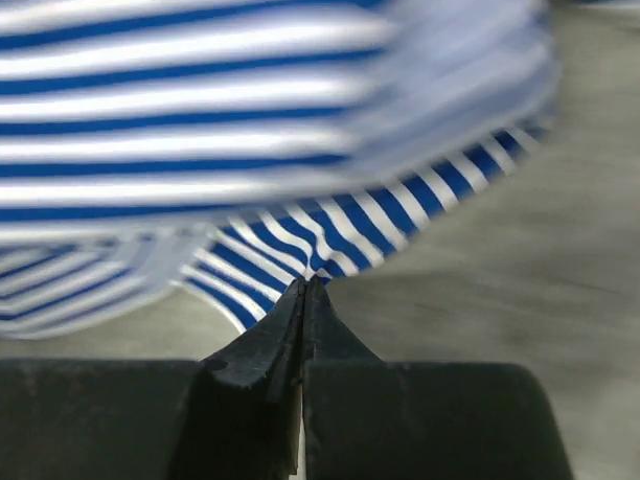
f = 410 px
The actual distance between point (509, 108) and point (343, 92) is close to five centimetres.
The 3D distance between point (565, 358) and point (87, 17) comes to twenty-one centimetres.
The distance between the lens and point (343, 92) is fourteen centimetres.
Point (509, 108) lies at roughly twelve centimetres from the camera.
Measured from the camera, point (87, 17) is sixteen centimetres away.
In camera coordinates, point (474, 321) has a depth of fourteen centimetres.
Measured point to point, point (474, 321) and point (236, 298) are nine centimetres apart.
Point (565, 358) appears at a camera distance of thirteen centimetres.
